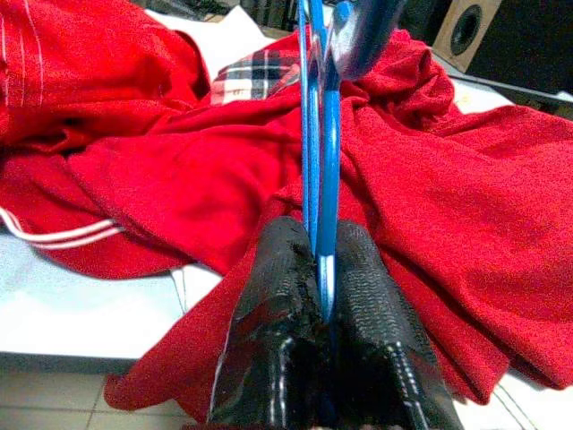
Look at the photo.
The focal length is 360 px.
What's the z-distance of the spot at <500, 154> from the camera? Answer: 24.2 cm
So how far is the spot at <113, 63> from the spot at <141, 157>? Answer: 5.5 cm
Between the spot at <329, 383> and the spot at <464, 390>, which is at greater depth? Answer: The spot at <464, 390>
